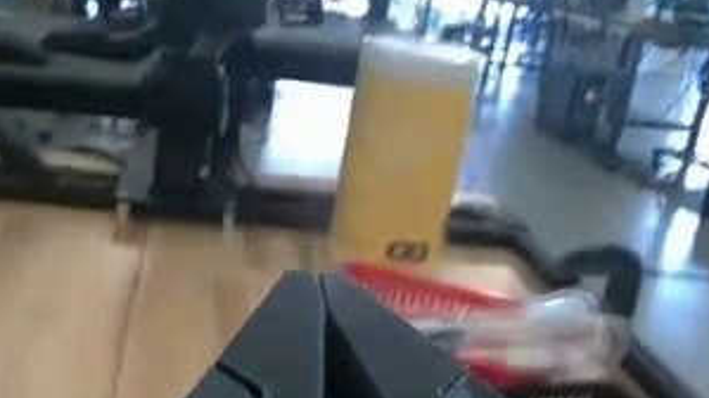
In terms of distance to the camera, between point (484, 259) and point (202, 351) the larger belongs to point (484, 259).
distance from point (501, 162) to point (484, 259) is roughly 365 cm
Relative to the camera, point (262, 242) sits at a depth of 75 cm.
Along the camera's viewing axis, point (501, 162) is 439 cm out.
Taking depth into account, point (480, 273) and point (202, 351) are 32 cm apart.
